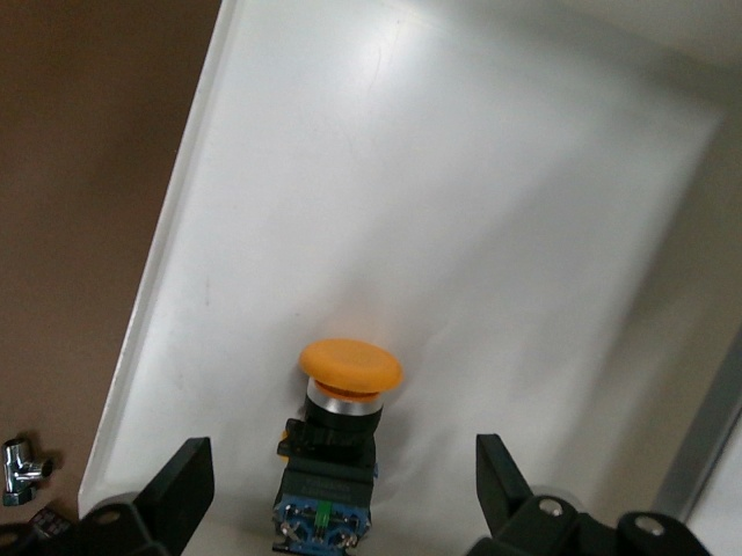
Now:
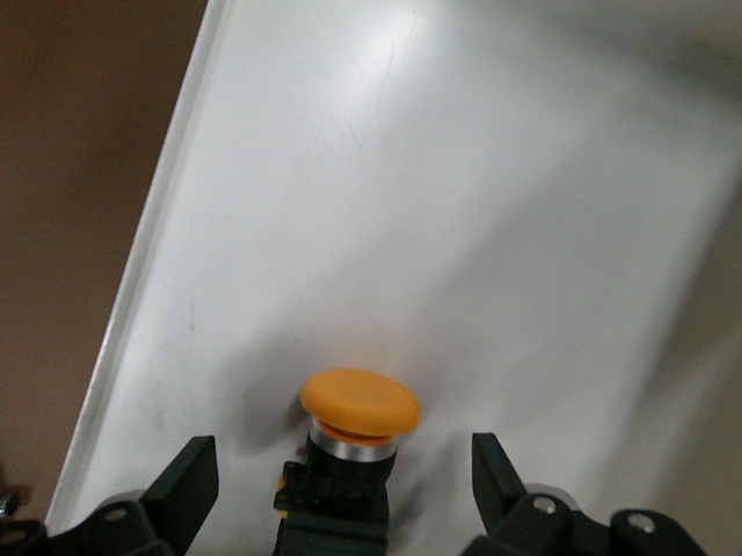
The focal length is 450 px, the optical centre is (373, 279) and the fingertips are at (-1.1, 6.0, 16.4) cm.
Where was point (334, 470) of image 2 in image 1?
[327, 422]
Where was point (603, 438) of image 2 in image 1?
[569, 403]
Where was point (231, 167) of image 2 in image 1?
[239, 162]
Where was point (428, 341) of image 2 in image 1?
[414, 315]
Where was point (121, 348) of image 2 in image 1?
[146, 320]
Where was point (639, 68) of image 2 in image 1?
[628, 80]
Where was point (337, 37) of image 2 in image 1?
[330, 45]
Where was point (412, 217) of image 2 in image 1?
[401, 209]
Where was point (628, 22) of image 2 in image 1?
[612, 36]
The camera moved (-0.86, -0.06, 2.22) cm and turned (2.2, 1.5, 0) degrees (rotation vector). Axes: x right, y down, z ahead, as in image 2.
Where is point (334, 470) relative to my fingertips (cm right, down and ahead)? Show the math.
Match in image 1: (327, 422)
Lens distortion: small
Without the rotation = (327, 422) rotated by (-2.2, -1.5, 0) degrees = (314, 442)
Parallax in y = 442 - 470 = -28 px
Pixels from centre = 442 - 279 = 163 px
Depth = (focal length * move down - pixels from centre * move ahead) / parallax = (450 * (-0.06) - 163 * 2.22) / (-28) = (-27 - 361.86) / (-28) = -388.86 / (-28) = 13.9 cm
Right of the camera = (x - centre x) * depth / focal length = (334 - 373) * 13.9 / 450 = -1.2 cm
Down from the camera = (y - centre y) * depth / focal length = (470 - 279) * 13.9 / 450 = 5.9 cm
Offset = (right, down, depth) - fingertips = (-1.2, 5.9, 13.9) - (-1.1, 6.0, 16.4) = (-0.1, -0.1, -2.5) cm
Between the fingers? yes
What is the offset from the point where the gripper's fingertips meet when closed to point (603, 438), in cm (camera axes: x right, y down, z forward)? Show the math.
Match in image 1: (569, 403)
Lens distortion: small
Without the rotation = (569, 403) rotated by (-2.2, -1.5, 0) degrees = (557, 420)
Parallax in x = 557 - 603 = -46 px
Pixels from centre = 557 - 373 = 184 px
Depth = (focal length * move right - pixels from centre * move ahead) / parallax = (450 * (-0.86) - 184 * 2.22) / (-46) = (-387 - 408.48) / (-46) = -795.48 / (-46) = 17.3 cm
Right of the camera = (x - centre x) * depth / focal length = (603 - 373) * 17.3 / 450 = 8.8 cm
Down from the camera = (y - centre y) * depth / focal length = (438 - 279) * 17.3 / 450 = 6.1 cm
Offset = (right, down, depth) - fingertips = (8.8, 6.1, 17.3) - (-1.1, 6.0, 16.4) = (9.9, 0.1, 0.9) cm
Between the fingers? no
